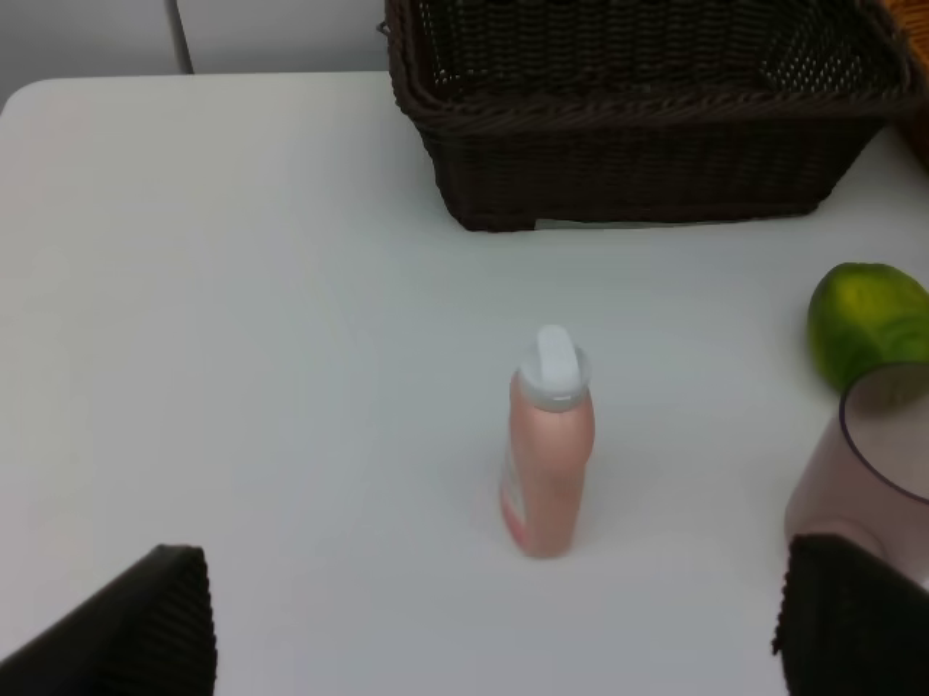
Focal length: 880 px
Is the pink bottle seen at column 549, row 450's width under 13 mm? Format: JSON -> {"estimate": false}
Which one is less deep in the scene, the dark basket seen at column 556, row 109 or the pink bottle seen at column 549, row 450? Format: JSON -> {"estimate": "pink bottle"}
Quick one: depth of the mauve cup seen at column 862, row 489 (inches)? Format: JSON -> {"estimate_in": 13.2}
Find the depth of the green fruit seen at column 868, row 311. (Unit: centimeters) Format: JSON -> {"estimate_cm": 43.7}
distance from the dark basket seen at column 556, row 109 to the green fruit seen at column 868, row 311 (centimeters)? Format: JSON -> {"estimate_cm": 18.4}
